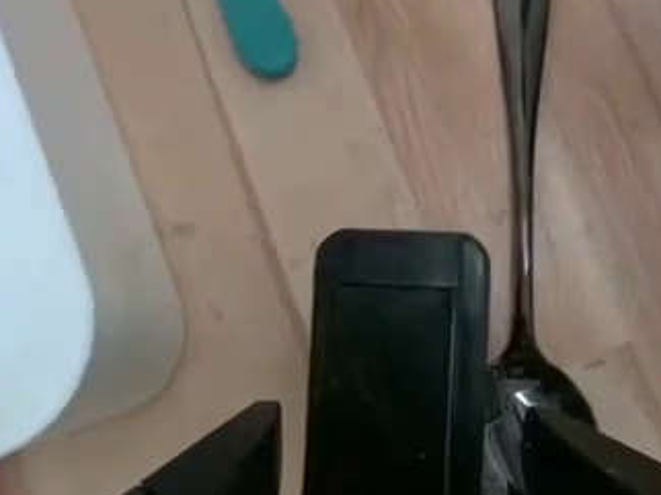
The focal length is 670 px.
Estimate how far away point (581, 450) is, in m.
0.08
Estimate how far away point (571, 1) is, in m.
0.20
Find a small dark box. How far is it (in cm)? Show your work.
Location: (393, 391)
Endpoints: (308, 391), (490, 400)
Size in pixels = √((490 − 308)² + (400 − 391)²) = 182 px
Physical size ≈ 3.2 cm
Distance = focal length × physical size / size in pixels = 670 × 3.2 / 182 = 11.8 cm
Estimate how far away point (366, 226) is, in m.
0.20
